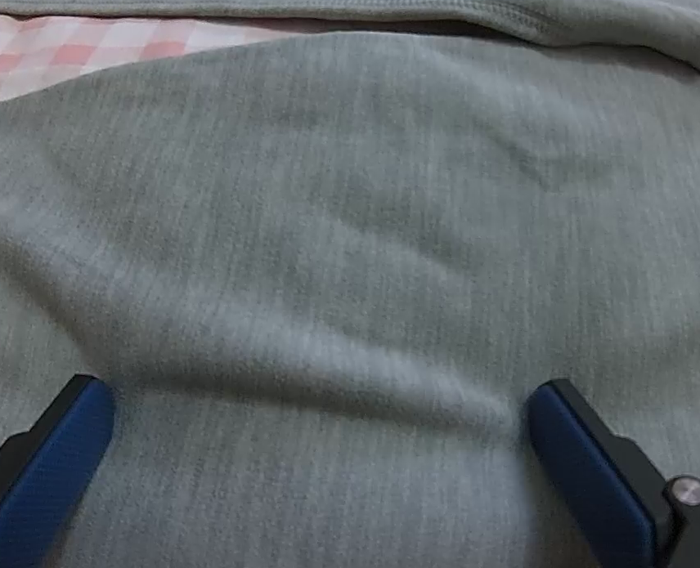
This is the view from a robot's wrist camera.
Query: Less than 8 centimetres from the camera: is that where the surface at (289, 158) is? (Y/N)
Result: N
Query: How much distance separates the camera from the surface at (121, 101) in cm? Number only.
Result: 12.7
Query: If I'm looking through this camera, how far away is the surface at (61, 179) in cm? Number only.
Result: 11.4
